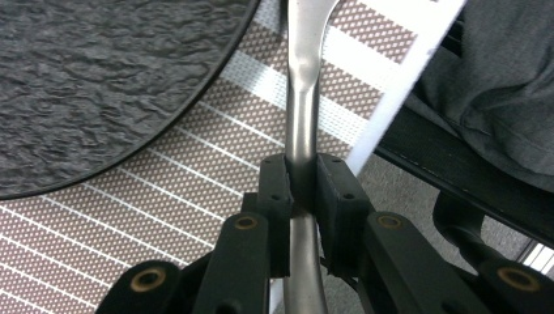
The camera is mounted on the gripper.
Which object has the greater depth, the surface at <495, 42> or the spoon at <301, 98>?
surface at <495, 42>
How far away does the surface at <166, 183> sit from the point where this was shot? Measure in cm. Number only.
11.2
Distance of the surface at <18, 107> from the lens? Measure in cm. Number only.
9.2
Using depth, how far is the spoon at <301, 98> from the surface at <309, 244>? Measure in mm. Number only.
47
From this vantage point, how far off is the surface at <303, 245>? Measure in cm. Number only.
9.3
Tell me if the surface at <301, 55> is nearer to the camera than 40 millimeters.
No
